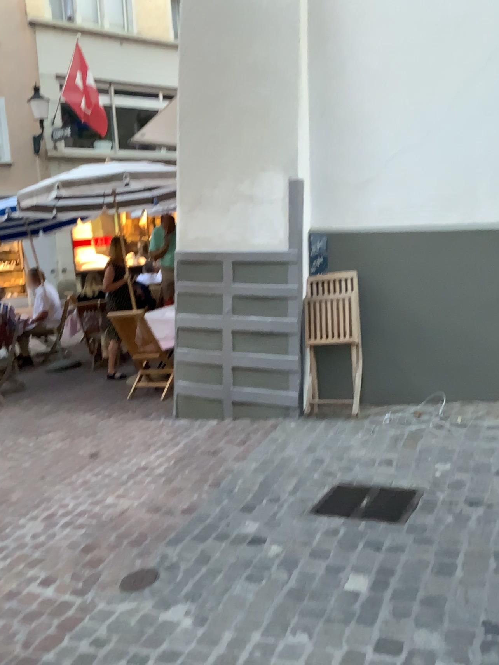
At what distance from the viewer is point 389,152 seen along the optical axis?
426 cm

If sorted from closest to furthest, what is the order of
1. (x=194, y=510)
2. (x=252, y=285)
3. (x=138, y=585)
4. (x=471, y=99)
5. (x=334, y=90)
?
(x=138, y=585) → (x=194, y=510) → (x=471, y=99) → (x=334, y=90) → (x=252, y=285)

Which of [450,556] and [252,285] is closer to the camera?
[450,556]

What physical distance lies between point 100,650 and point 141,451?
2.27 metres

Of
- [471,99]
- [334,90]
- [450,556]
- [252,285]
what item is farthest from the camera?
[252,285]

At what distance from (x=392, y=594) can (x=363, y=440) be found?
5.69 ft

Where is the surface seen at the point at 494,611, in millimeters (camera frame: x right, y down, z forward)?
(862, 984, 2186)

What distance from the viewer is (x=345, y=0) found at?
165 inches

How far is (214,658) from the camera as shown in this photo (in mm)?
2187

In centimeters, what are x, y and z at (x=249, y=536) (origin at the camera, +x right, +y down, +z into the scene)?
(0, 100, 305)

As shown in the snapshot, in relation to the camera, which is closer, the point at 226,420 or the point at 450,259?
the point at 450,259

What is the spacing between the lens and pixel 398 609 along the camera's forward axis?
90.1 inches

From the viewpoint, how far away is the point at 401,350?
14.6ft

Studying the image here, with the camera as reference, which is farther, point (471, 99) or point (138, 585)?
point (471, 99)

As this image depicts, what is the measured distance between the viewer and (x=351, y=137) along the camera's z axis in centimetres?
436

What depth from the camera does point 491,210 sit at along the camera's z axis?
402 centimetres

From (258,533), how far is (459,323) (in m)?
2.07

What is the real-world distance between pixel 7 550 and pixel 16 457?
1.70 m

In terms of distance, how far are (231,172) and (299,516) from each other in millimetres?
2637

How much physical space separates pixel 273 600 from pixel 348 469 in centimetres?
132

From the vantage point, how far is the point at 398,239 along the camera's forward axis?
433 centimetres

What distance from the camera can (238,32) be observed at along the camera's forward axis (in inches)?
178

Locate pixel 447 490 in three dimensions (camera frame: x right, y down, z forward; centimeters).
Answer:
(102, 81, 321)
